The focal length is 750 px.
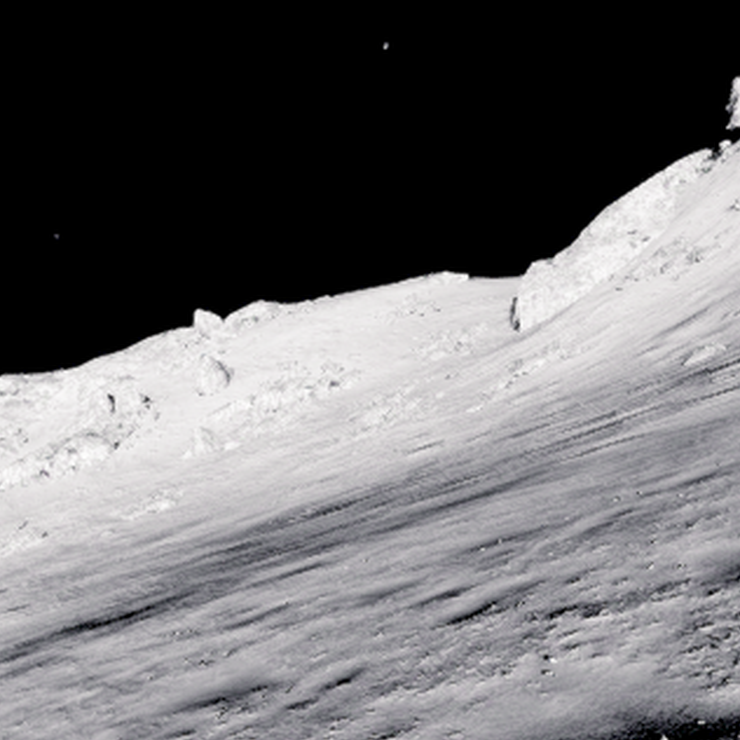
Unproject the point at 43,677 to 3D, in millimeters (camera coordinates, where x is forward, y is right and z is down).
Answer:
(10538, -5045, 4731)

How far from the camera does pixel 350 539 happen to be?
47.1 feet

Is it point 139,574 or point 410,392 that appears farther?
point 410,392

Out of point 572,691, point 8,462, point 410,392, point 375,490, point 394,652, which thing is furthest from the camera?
point 8,462

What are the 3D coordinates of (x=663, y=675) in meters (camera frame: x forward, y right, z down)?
(3.81, 1.54, 1.62)

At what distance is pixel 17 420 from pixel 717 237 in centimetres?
5292

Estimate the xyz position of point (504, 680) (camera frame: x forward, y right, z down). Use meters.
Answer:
(4.40, 0.83, 1.92)

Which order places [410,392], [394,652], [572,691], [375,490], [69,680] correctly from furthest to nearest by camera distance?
[410,392], [375,490], [69,680], [394,652], [572,691]

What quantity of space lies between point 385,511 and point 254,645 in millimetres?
9939

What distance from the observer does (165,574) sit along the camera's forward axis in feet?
64.8

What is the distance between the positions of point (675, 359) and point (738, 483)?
22.5 m

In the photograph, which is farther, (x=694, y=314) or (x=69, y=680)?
(x=694, y=314)

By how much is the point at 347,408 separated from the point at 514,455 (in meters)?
24.6

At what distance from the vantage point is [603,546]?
706cm

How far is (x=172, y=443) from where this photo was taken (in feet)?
163

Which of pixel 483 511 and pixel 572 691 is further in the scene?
pixel 483 511

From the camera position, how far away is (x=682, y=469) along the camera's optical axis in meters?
10.2

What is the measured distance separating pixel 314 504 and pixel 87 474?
1111 inches

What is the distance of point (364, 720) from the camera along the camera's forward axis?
445cm

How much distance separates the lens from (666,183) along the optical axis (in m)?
53.4

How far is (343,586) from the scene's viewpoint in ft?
31.2

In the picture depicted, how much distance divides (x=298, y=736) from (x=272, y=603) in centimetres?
569

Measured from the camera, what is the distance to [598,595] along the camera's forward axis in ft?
18.1
